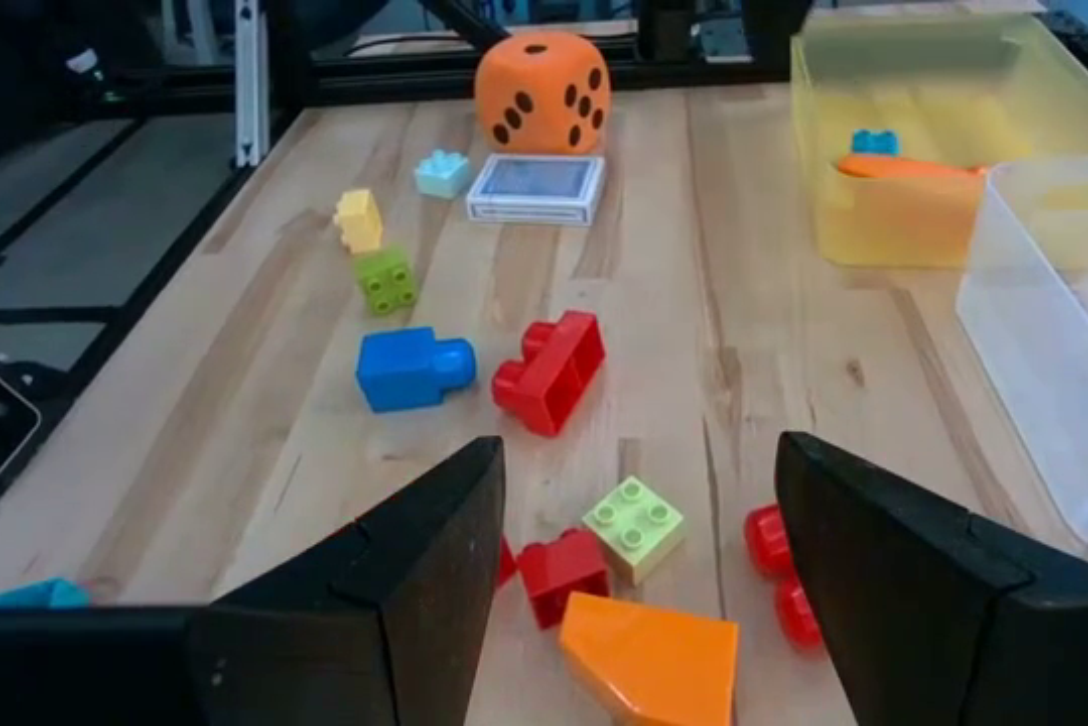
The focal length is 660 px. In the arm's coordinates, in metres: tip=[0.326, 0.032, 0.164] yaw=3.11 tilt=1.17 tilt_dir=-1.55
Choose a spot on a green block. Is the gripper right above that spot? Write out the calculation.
Green block: pixel (633, 521)
Going straight down, the gripper lands: below the picture
Offset right in the picture ≈ -0.012 m
Offset up in the picture ≈ 0.089 m
Picture right, in the arm's axes = (cos(yaw), sin(yaw)) = (cos(3.11), sin(3.11)) = (-1.000, 0.032)
Picture up, in the arm's axes = (-sin(yaw), cos(yaw)) = (-0.032, -1.000)
Move = offset right · picture right + offset up · picture up = -0.012 · (-1.000, 0.032) + 0.089 · (-0.032, -1.000) = (0.009, -0.089) m
New position = tip + move = (0.326, 0.032) + (0.009, -0.089) = (0.335, -0.057) m
Length of the move = √(0.009² + (-0.089)²) = 0.089 m
Lined up (within 0.02 m)? 0.089 ≥ 0.02, so no
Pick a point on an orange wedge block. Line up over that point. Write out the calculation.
Orange wedge block: pixel (647, 654)
Going straight down, the gripper lands: below the picture
Offset right in the picture ≈ -0.009 m
Offset up in the picture ≈ 0.028 m
Picture right, in the arm's axes = (cos(yaw), sin(yaw)) = (cos(3.11), sin(3.11)) = (-1.000, 0.032)
Picture up, in the arm's axes = (-sin(yaw), cos(yaw)) = (-0.032, -1.000)
Move = offset right · picture right + offset up · picture up = -0.009 · (-1.000, 0.032) + 0.028 · (-0.032, -1.000) = (0.008, -0.028) m
New position = tip + move = (0.326, 0.032) + (0.008, -0.028) = (0.334, 0.004) m
Length of the move = √(0.008² + (-0.028)²) = 0.029 m
Lined up to begin with (within 0.02 m)? 0.029 ≥ 0.02, so no
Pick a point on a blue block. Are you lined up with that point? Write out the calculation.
Blue block: pixel (416, 366)
Going straight down, the gripper lands: below the picture
Offset right in the picture ≈ -0.119 m
Offset up in the picture ≈ 0.177 m
Picture right, in the arm's axes = (cos(yaw), sin(yaw)) = (cos(3.11), sin(3.11)) = (-1.000, 0.032)
Picture up, in the arm's axes = (-sin(yaw), cos(yaw)) = (-0.032, -1.000)
Move = offset right · picture right + offset up · picture up = -0.119 · (-1.000, 0.032) + 0.177 · (-0.032, -1.000) = (0.113, -0.181) m
New position = tip + move = (0.326, 0.032) + (0.113, -0.181) = (0.439, -0.149) m
Length of the move = √(0.113² + (-0.181)²) = 0.213 m
Lined up (within 0.02 m)? 0.213 ≥ 0.02, so no
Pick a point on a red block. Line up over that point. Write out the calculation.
Red block: pixel (540, 384)
Going straight down, the gripper lands: below the picture
Offset right in the picture ≈ -0.053 m
Offset up in the picture ≈ 0.159 m
Picture right, in the arm's axes = (cos(yaw), sin(yaw)) = (cos(3.11), sin(3.11)) = (-1.000, 0.032)
Picture up, in the arm's axes = (-sin(yaw), cos(yaw)) = (-0.032, -1.000)
Move = offset right · picture right + offset up · picture up = -0.053 · (-1.000, 0.032) + 0.159 · (-0.032, -1.000) = (0.048, -0.161) m
New position = tip + move = (0.326, 0.032) + (0.048, -0.161) = (0.374, -0.129) m
Length of the move = √(0.048² + (-0.161)²) = 0.168 m
Lined up to begin with (within 0.02 m)? 0.168 ≥ 0.02, so no
